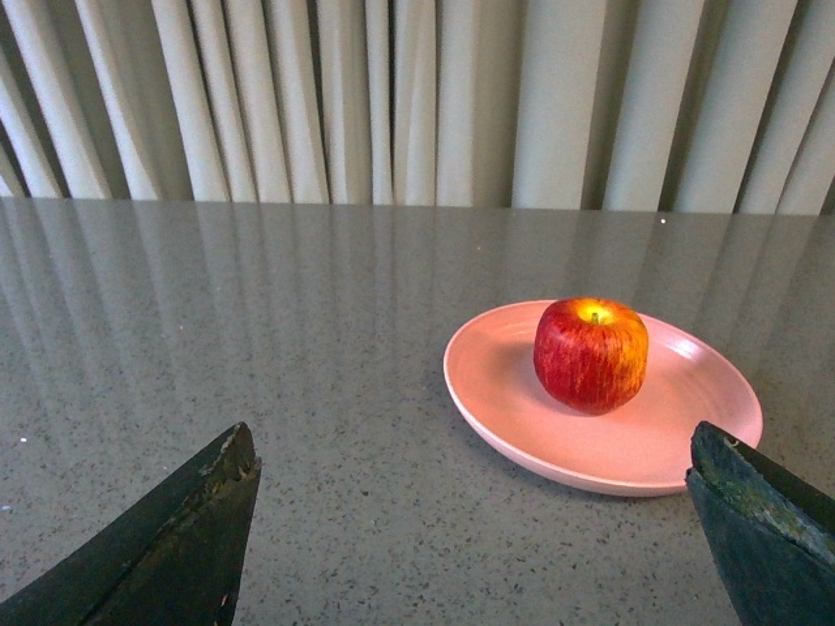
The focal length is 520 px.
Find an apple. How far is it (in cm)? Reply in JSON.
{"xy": [592, 339], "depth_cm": 30.5}
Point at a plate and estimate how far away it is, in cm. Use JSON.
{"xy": [630, 450], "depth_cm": 31.1}
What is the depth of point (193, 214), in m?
0.689
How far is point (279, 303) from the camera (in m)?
0.477
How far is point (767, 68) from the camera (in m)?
0.612
